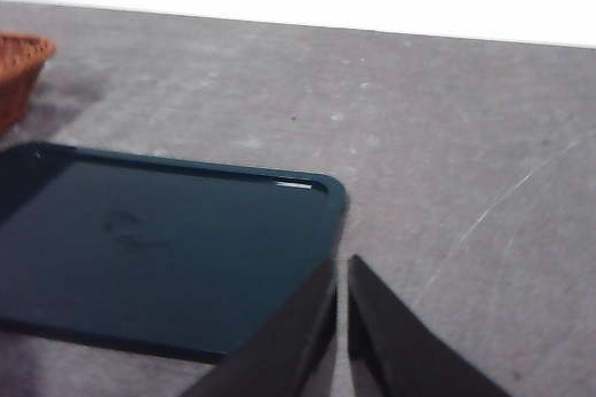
**Question:** Report the distance the brown wicker basket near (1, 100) lies ahead of the fingertips along the gripper's heading. Tell me briefly.
**Answer:** Still 0.290 meters.

**Question:** In order to align with the brown wicker basket, should the arm translate left or right? Answer in a sentence.
**Answer:** That's left.

